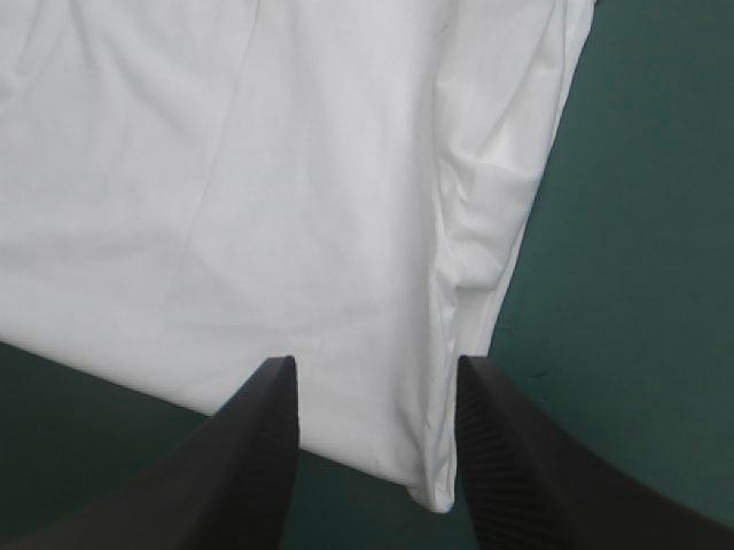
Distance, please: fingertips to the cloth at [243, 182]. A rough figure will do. approx 0.20 meters
